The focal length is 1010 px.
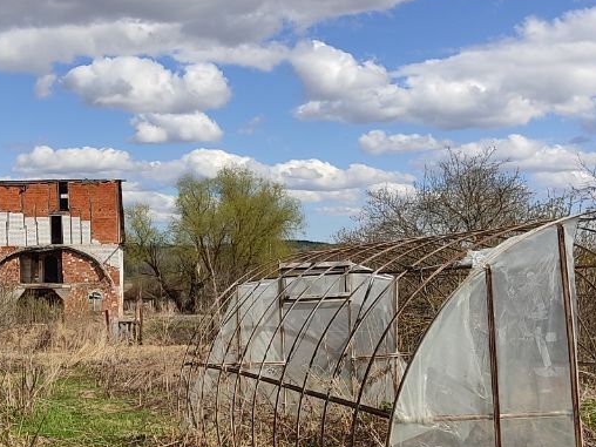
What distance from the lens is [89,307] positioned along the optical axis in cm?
3308

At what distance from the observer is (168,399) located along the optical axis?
13223 millimetres

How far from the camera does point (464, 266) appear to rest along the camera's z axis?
8.22 metres

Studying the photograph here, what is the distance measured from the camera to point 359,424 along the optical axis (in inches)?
407

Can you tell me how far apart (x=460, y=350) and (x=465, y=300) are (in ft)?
1.14

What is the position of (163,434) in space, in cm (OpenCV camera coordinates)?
(-139, 219, 1040)

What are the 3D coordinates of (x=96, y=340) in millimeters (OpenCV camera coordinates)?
(-4436, 2595, 21980)

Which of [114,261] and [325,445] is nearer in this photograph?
[325,445]

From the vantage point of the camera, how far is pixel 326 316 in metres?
12.8

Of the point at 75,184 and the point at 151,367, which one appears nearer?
the point at 151,367

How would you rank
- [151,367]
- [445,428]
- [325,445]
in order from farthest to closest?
1. [151,367]
2. [325,445]
3. [445,428]

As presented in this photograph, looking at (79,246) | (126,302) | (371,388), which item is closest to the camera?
(371,388)

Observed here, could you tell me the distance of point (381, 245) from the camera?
10.3 meters

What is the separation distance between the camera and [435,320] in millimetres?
7161

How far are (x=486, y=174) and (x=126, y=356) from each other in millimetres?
8414

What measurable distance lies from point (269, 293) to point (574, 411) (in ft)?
19.5

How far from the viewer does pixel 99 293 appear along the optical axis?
3373cm

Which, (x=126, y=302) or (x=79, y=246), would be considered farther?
(x=126, y=302)

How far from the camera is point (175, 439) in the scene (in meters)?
10.0

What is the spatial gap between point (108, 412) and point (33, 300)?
14.3m

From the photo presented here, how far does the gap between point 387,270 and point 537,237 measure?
24.4ft

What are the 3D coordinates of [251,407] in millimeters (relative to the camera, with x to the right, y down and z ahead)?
(-477, 1879, 10323)

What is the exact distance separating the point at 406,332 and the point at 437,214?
6683 mm
